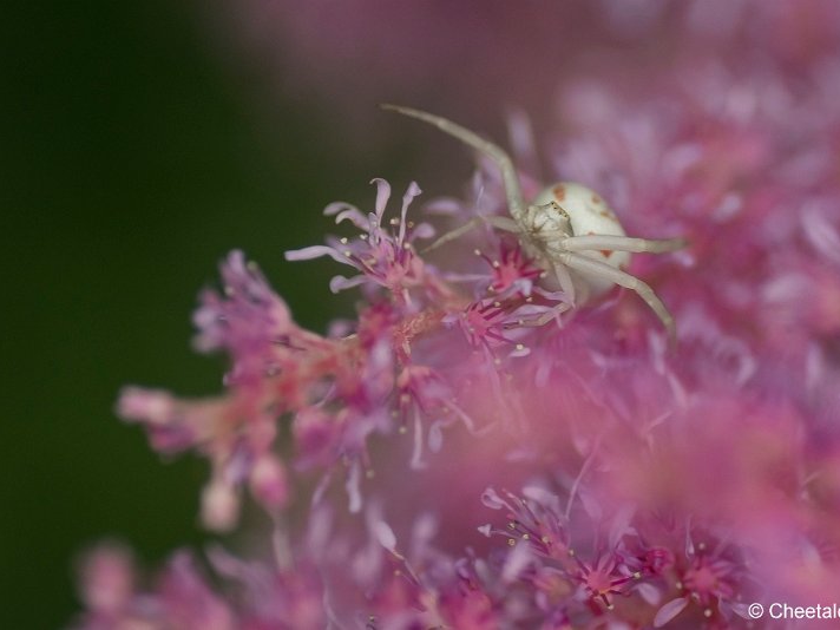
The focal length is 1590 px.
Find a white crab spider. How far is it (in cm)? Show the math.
Position in the image: (563, 229)
Edge pixels: (384, 104), (674, 326)
Span in the image = √((674 - 384)² + (326 - 104)²) = 365 px
Real span ≈ 1.7 cm
Distance = focal length · real span / span in the image = 1590 · 1.7 / 365 = 7.4 cm
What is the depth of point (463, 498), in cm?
8.0
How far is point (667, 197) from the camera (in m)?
0.082
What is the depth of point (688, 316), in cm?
7.6
